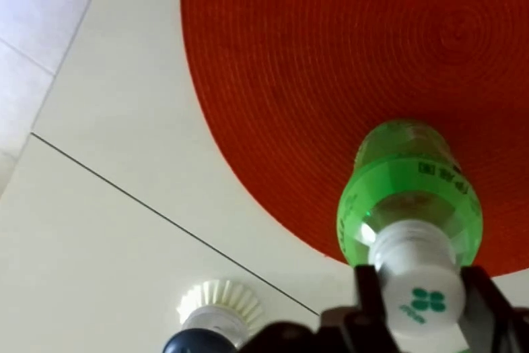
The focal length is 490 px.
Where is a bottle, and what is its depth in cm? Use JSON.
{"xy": [408, 207], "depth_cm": 20.1}
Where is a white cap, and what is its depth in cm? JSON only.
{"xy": [410, 254], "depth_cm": 16.9}
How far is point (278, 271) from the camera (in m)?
0.406
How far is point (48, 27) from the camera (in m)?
1.073
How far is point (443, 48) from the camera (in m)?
0.333
